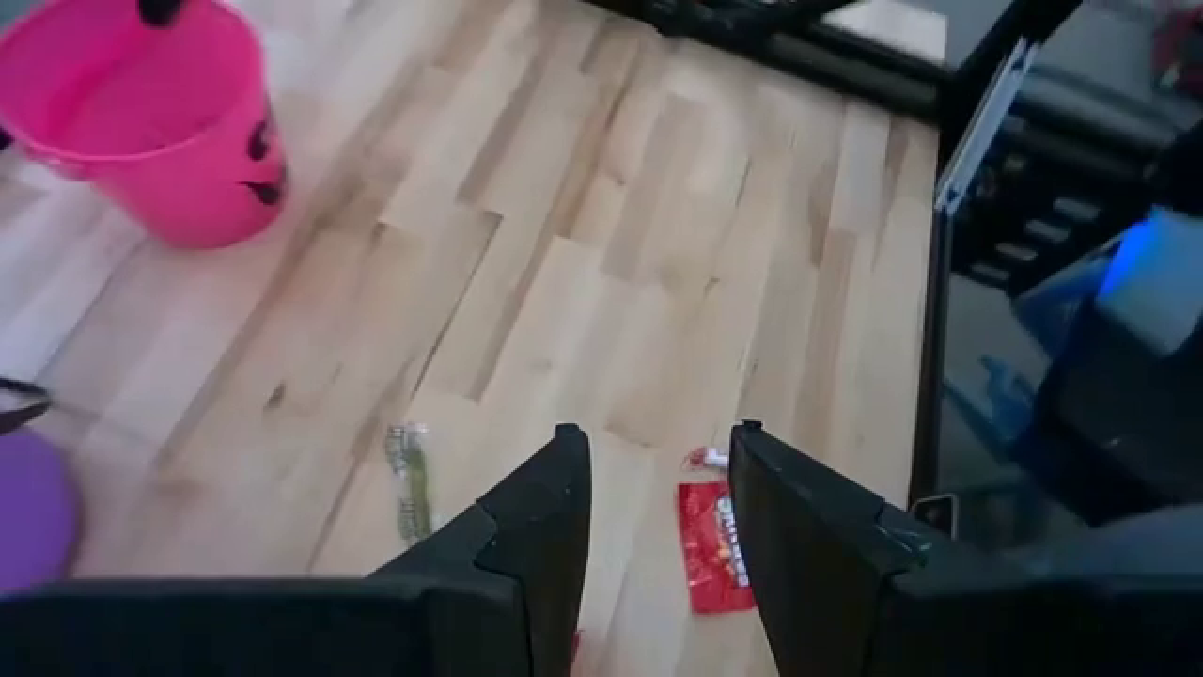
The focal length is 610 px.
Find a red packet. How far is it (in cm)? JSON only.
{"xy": [717, 574], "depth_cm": 40.1}
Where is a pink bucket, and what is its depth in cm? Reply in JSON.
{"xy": [136, 106], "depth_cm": 43.5}
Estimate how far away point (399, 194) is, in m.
0.488
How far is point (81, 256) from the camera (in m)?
0.427
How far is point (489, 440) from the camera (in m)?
0.417
